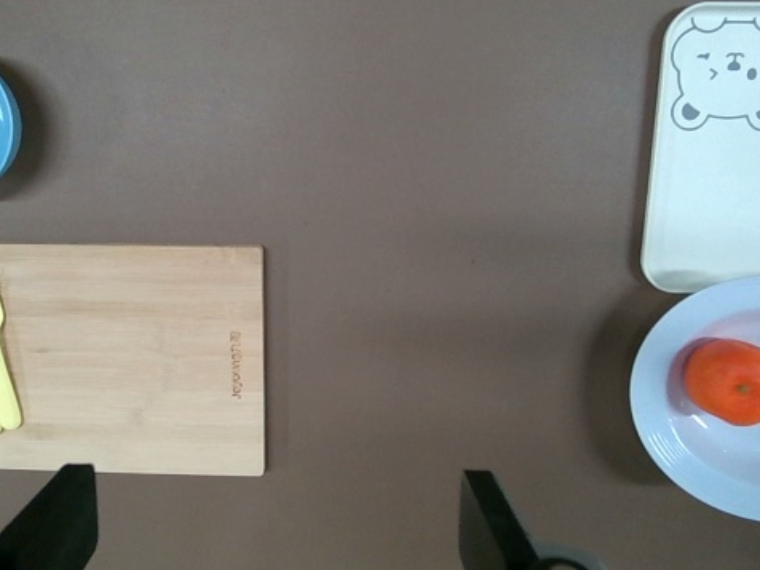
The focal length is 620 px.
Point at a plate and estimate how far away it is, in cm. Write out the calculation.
Pixel: (757, 471)
Edges: (727, 281), (727, 511)
Apparent size = 511 − 281 = 230 px
Physical size ≈ 23.1 cm
Depth = focal length × physical size ÷ apparent size = 620 × 23.1 ÷ 230 = 62.3 cm
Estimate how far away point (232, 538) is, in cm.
66.4
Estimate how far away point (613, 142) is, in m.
0.58
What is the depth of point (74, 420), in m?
0.63
